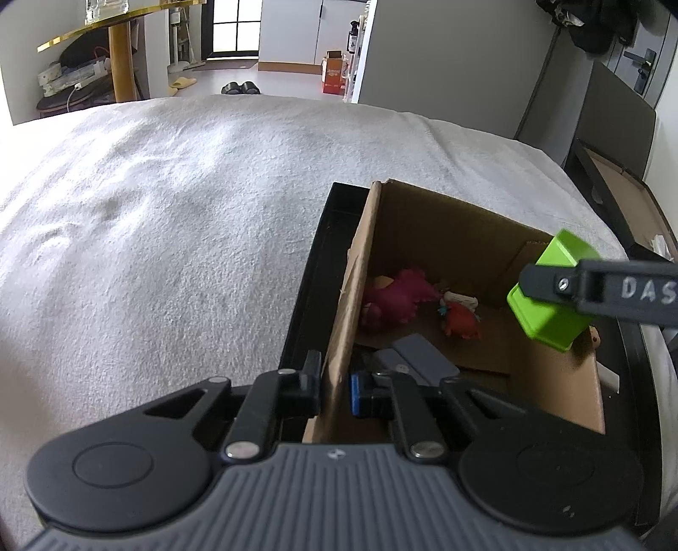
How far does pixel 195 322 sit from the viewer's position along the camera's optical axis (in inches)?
9.00

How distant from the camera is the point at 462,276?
247 mm

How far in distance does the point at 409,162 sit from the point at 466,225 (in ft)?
0.959

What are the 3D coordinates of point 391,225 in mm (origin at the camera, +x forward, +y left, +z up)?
(224, -41, 40)

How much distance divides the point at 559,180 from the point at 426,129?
31.5 cm

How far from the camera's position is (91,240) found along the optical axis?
273 mm

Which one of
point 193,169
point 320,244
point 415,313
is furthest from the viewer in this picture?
point 193,169

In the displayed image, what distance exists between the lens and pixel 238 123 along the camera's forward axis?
1.613ft

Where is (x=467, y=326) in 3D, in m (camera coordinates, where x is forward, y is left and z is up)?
(0.220, -0.099, -0.035)

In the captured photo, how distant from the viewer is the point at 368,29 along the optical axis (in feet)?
3.823

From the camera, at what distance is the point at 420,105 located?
1.418m

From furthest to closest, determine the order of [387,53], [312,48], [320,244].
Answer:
[312,48], [387,53], [320,244]

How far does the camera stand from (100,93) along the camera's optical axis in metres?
0.915

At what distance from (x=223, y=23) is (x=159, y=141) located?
3.023m

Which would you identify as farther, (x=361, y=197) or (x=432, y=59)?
(x=432, y=59)

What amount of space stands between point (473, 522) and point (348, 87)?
2.069 m

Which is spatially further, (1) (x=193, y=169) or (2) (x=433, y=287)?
(1) (x=193, y=169)

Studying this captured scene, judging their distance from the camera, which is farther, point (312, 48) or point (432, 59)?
point (312, 48)

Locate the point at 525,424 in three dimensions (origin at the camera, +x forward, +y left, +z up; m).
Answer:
(0.061, -0.047, -0.035)

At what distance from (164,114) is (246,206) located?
395 millimetres

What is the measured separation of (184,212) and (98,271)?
0.378ft

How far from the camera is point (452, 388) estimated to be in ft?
0.288

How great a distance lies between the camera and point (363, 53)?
1.265 meters
